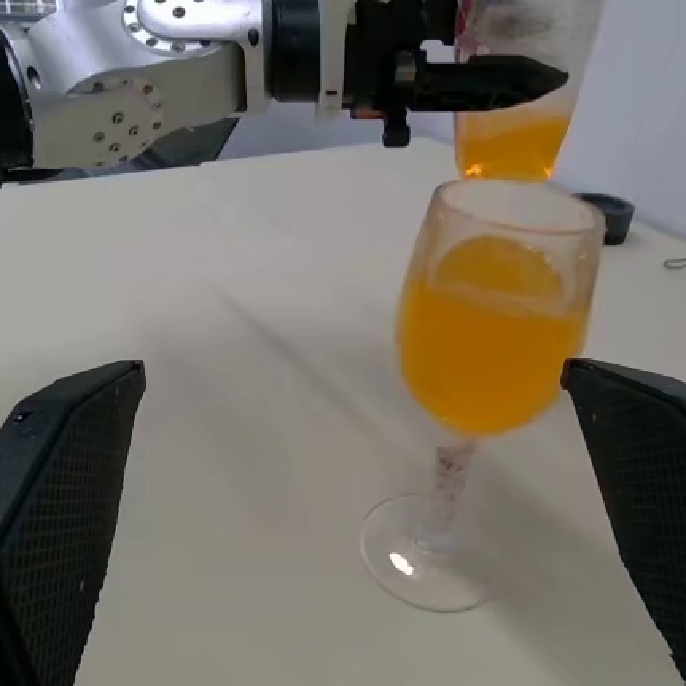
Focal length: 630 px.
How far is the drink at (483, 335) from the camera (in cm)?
23.1
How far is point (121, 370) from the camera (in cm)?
9.7
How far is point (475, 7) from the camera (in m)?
0.269
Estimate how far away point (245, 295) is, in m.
0.508
